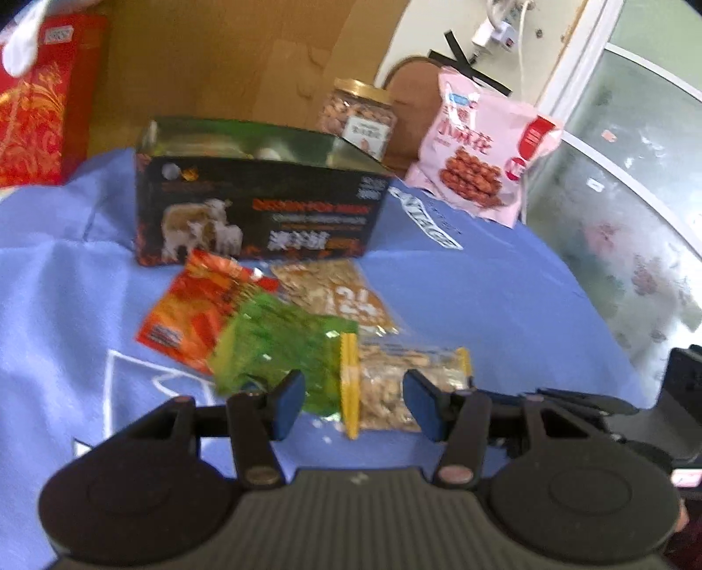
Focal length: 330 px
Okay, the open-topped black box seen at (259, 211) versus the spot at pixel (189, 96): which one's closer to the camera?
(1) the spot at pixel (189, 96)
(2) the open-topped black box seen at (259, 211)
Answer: (2) the open-topped black box seen at (259, 211)
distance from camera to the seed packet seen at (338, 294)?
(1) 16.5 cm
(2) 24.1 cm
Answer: (2) 24.1 cm
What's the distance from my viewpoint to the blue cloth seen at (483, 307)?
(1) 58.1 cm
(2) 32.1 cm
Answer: (2) 32.1 cm
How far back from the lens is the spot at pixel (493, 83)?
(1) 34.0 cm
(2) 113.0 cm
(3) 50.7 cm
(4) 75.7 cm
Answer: (3) 50.7 cm
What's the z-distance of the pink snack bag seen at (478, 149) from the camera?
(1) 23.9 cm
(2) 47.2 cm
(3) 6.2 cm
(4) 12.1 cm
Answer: (2) 47.2 cm
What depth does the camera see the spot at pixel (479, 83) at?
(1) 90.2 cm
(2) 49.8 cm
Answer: (2) 49.8 cm
